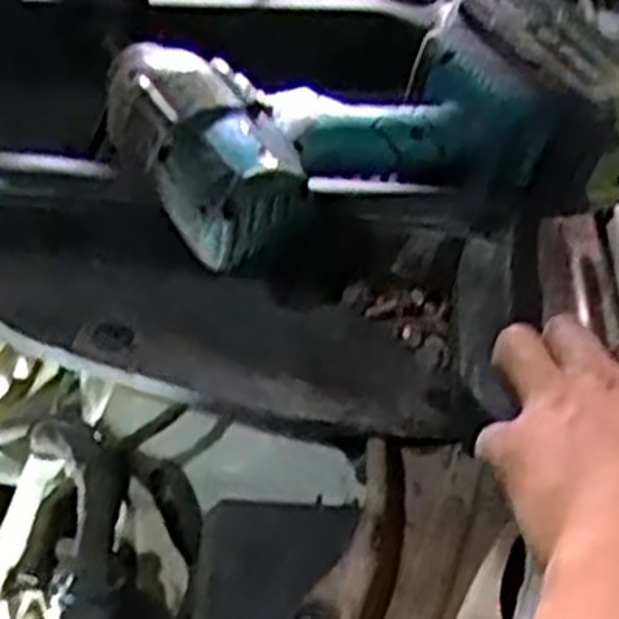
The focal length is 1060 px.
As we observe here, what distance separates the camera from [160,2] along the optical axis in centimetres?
57.3

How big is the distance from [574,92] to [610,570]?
0.277 m

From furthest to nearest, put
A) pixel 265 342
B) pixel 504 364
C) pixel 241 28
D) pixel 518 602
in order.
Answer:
pixel 241 28 > pixel 265 342 > pixel 504 364 > pixel 518 602

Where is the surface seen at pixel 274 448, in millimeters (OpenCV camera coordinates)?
(-17, 68, 525)

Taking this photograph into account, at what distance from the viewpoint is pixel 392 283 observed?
536mm

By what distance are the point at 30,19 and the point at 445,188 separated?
236mm

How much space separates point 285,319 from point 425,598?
15.8cm

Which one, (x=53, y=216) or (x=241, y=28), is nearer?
(x=53, y=216)

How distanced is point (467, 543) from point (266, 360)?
12.3cm

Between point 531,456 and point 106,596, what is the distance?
0.202m

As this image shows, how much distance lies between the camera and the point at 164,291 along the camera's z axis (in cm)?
52.5

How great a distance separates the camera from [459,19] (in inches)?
21.80

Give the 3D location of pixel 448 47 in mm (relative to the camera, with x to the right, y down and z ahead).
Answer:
(71, -133, 531)

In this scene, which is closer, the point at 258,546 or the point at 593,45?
the point at 258,546

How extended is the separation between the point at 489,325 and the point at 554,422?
93 millimetres

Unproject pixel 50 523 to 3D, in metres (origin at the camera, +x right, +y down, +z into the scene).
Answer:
(-0.124, 0.102, 0.517)

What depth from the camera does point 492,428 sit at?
42.2cm

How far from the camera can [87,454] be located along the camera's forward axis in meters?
0.494

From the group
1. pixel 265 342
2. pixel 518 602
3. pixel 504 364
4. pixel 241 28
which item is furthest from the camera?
pixel 241 28

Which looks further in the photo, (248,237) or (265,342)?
(265,342)

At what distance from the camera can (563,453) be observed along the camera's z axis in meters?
0.374

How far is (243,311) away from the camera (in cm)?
51.9

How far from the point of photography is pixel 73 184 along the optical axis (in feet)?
1.643
